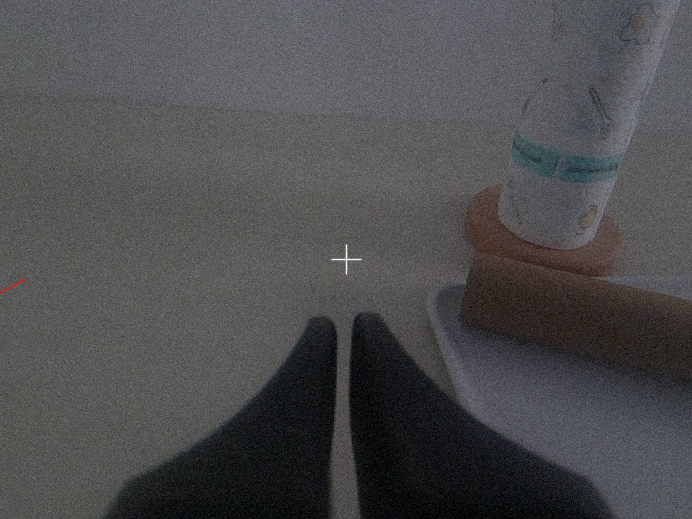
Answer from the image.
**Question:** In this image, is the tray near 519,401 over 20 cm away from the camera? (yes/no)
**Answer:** yes

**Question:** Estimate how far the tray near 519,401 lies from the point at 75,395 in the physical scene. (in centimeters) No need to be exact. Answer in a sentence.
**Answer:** The point at 75,395 and the tray near 519,401 are 26 cm apart.

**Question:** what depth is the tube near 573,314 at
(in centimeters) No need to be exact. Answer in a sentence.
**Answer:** The distance between the lens and the tube near 573,314 is 33 cm.

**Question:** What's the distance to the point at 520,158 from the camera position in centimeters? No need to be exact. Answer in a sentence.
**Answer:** The distance between the lens and the point at 520,158 is 40 cm.

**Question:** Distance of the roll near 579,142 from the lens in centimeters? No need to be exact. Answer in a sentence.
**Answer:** The estimated depth of the roll near 579,142 from the camera is 36 cm.

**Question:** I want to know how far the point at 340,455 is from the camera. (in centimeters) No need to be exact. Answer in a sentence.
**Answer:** Measured from the camera, the point at 340,455 is 29 cm away.

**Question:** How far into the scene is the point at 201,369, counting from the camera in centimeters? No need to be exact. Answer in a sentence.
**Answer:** From the viewpoint of this photo, the point at 201,369 is 33 cm away.

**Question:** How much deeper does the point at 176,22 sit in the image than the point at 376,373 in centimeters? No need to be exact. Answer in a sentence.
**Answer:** The offset in depth of the point at 176,22 relative to the point at 376,373 is 52 cm.

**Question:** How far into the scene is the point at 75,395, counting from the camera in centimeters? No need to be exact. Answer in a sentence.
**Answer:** From the viewpoint of this photo, the point at 75,395 is 31 cm away.

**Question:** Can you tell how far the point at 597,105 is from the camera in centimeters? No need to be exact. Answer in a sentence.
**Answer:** The distance from the camera to the point at 597,105 is 34 cm.

